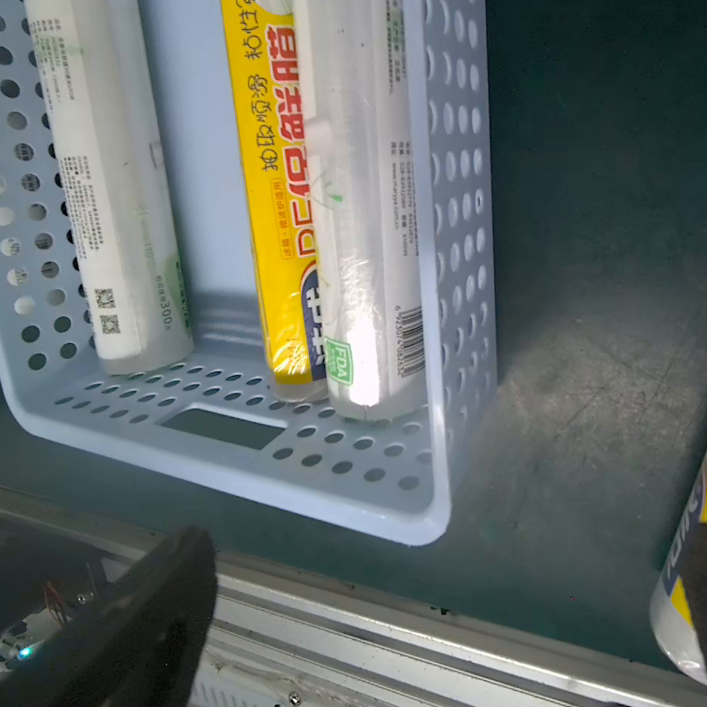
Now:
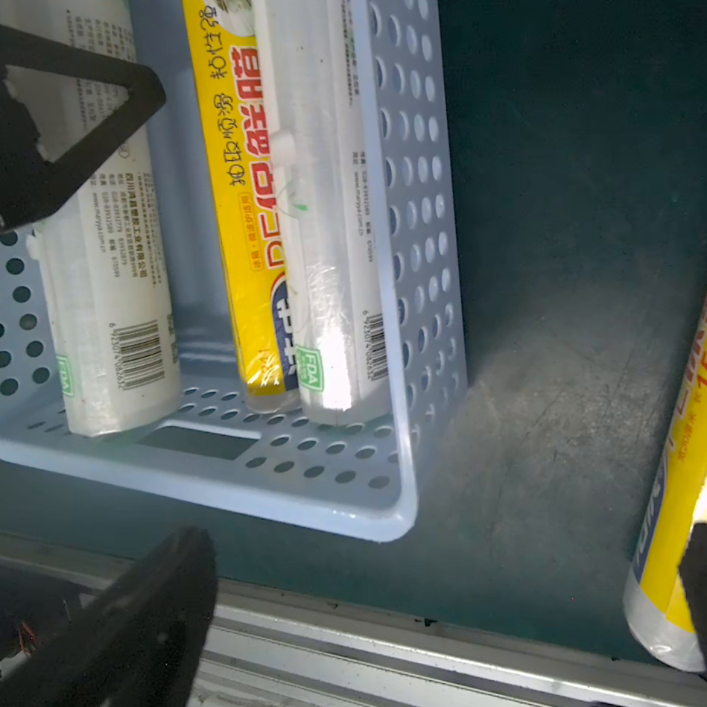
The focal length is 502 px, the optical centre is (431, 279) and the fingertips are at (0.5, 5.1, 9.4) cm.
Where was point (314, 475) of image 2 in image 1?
[342, 471]
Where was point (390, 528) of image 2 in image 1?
[421, 533]
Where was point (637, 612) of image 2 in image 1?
[665, 625]
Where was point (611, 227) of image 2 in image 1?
[657, 230]
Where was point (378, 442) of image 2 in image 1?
[407, 440]
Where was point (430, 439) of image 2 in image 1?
[460, 440]
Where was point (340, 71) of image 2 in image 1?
[381, 56]
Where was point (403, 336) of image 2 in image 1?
[442, 338]
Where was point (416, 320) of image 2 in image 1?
[454, 321]
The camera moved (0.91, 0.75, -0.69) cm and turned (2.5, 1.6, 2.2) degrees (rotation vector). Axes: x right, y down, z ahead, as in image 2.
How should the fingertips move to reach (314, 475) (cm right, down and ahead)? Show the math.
In image 1: (342, 471)
Lens distortion: small
With the camera's turn undone = (342, 471) rotated by (-2.5, -1.6, -2.2) degrees = (334, 501)
Parallax in y = 501 - 475 = 26 px
Pixels from centre = 501 - 279 = 222 px
Depth = (focal length * move down - pixels from centre * move ahead) / parallax = (502 * 0.75 - 222 * (-0.69)) / 26 = (376.5 - (-153.18)) / 26 = 529.68 / 26 = 20.4 cm
Right of the camera ≈ -4.8 cm
Down from the camera ≈ 7.4 cm
From the fingertips = (right, down, depth) - fingertips = (-4.8, 7.4, 20.4) - (0.5, 5.1, 9.4) = (-5.3, 2.3, 11.0) cm
Between the fingers? no
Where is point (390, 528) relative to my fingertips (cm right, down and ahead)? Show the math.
In image 1: (421, 533)
Lens distortion: small
With the camera's turn undone = (421, 533) rotated by (-2.5, -1.6, -2.2) degrees = (417, 562)
Parallax in y = 562 - 528 = 34 px
Pixels from centre = 562 - 279 = 283 px
Depth = (focal length * move down - pixels from centre * move ahead) / parallax = (502 * 0.75 - 283 * (-0.69)) / 34 = (376.5 - (-195.27)) / 34 = 571.77 / 34 = 16.8 cm
Right of the camera ≈ -1.4 cm
Down from the camera ≈ 7.8 cm
From the fingertips = (right, down, depth) - fingertips = (-1.4, 7.8, 16.8) - (0.5, 5.1, 9.4) = (-1.9, 2.7, 7.4) cm
Between the fingers? no
